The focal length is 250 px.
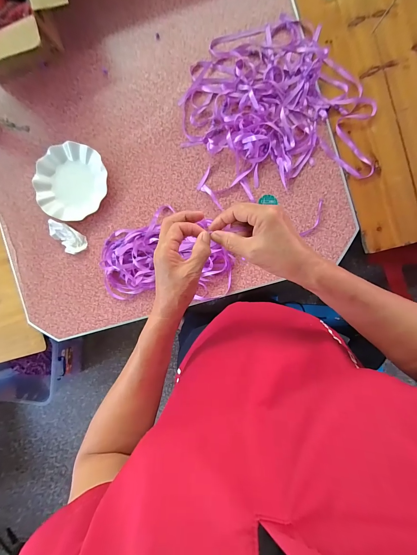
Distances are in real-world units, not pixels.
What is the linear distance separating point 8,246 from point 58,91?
0.410 metres

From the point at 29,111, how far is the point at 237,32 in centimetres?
53.8

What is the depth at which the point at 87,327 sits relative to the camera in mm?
651

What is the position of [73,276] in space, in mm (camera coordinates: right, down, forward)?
(-346, -1, 648)

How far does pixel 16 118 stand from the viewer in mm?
638

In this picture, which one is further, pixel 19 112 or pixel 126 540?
pixel 19 112

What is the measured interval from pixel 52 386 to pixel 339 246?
1342mm

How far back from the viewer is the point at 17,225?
0.655m

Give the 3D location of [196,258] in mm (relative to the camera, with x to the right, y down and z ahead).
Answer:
(-15, -23, 316)

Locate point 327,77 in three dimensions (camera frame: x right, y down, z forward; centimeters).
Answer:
(26.9, -45.3, 57.2)

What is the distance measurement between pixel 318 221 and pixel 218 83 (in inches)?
15.54

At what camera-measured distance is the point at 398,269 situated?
1.106 m

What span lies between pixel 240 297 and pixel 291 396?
3.679 feet

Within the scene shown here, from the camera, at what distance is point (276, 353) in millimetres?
297

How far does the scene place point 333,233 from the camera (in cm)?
58.4

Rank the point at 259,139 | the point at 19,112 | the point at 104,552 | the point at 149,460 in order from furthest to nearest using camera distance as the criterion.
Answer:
the point at 19,112, the point at 259,139, the point at 149,460, the point at 104,552

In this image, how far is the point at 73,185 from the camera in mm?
631

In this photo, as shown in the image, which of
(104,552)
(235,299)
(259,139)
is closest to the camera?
(104,552)

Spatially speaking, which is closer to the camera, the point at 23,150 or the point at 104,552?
the point at 104,552

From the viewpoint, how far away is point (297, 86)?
567 millimetres

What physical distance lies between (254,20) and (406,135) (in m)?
0.432

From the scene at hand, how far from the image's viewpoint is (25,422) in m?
1.461

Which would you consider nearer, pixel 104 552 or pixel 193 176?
pixel 104 552
